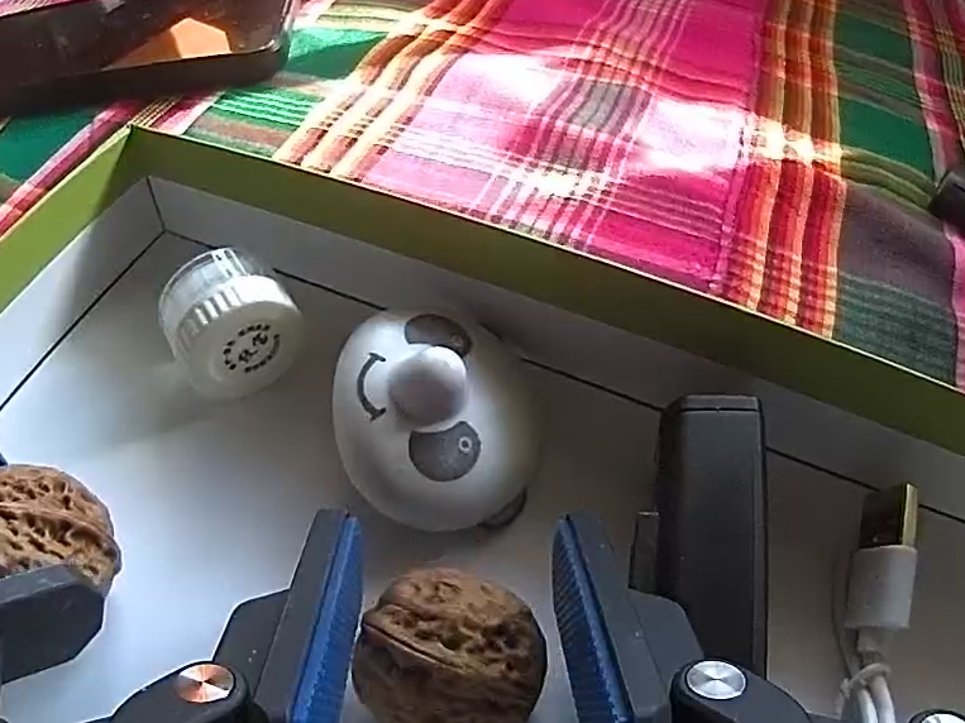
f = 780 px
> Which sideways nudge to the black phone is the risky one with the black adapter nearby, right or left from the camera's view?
Right.
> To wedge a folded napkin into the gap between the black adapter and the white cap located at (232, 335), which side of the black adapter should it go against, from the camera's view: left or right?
Left.
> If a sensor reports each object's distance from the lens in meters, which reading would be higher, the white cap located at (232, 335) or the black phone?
The black phone.
